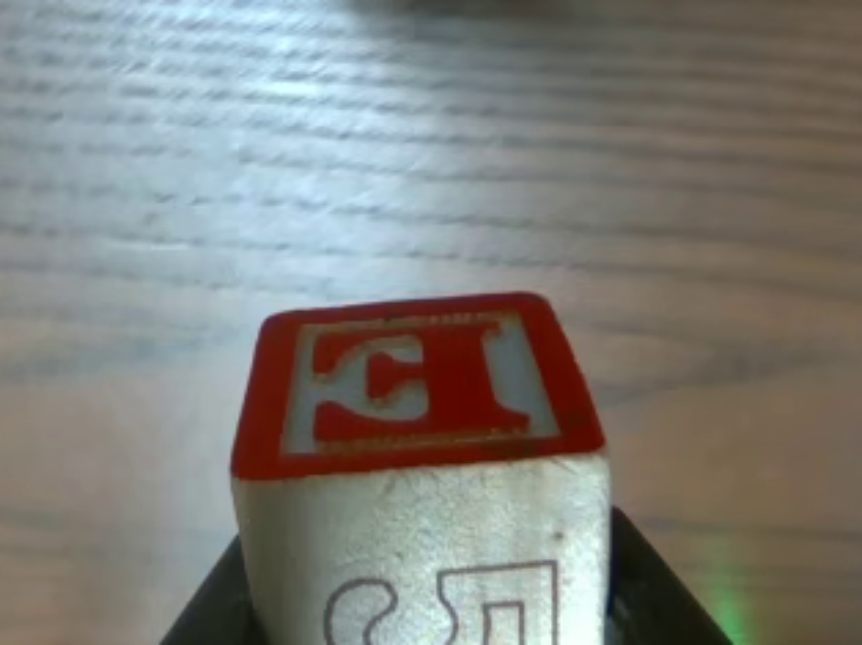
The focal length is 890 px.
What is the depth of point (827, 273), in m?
0.152
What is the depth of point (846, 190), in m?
0.139
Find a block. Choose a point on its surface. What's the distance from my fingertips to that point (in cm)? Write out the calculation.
Where the fingertips would meet: at (404, 591), depth ≈ 9.5 cm
Block: at (418, 451), depth ≈ 7.1 cm
Forward = object depth - fingertip depth = 7.1 - 9.5 = -2.4 cm
Right of the fingertips ≈ 0.1 cm
Down from the fingertips ≈ -2.0 cm
Distance = sqrt(forward^2 + right^2 + down^2) = sqrt((-2.4)^2 + 0.1^2 + (-2.0)^2) = 3.1 cm
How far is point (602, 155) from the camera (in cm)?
13.4
